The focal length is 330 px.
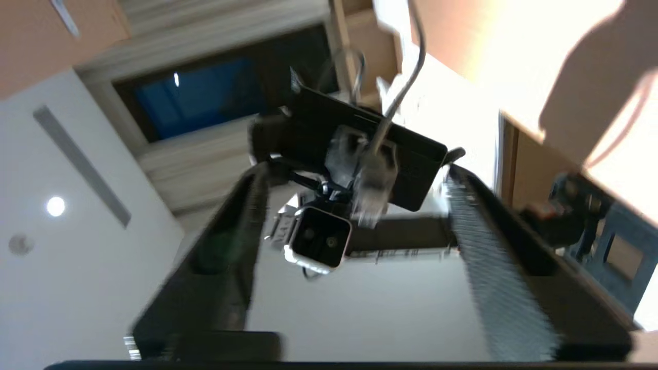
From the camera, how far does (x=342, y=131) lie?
0.230m

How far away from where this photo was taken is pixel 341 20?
89.40 inches

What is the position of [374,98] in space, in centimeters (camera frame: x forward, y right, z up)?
(255.4, 33.0, 68.4)

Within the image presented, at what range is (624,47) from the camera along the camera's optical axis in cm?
35.9

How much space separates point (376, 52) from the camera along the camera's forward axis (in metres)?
2.393

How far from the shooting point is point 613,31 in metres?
0.367

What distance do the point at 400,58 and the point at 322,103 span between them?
2.415 meters

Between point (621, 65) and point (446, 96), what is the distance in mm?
1427

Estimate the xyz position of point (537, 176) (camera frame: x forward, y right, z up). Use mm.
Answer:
(1448, 895, 53)

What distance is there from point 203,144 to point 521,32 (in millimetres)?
2569

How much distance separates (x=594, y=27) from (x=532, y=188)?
1243 mm

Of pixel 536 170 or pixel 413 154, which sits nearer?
pixel 413 154

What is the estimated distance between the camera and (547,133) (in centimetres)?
52.6

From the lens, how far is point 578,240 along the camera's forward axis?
58.0cm

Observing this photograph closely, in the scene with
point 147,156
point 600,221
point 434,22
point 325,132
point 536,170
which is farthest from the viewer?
point 147,156

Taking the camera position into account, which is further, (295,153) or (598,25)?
(598,25)

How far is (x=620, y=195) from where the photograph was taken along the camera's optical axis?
41.1 cm

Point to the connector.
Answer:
[371, 188]
